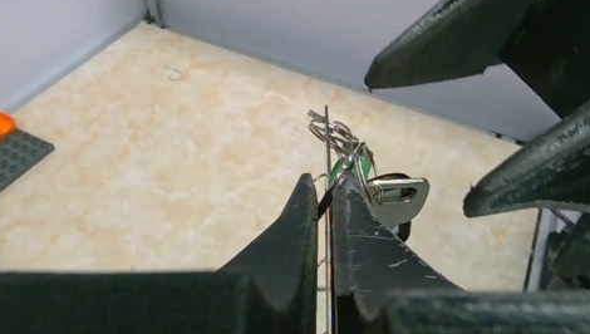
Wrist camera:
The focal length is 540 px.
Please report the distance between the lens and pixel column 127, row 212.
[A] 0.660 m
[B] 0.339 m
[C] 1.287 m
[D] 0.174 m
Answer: A
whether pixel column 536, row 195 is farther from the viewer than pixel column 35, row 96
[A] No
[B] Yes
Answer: A
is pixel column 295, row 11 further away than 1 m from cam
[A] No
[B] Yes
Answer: A
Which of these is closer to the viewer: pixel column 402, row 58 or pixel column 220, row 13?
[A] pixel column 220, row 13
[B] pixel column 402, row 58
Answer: B
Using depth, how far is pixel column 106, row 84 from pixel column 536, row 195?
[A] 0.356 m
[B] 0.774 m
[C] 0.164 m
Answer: B
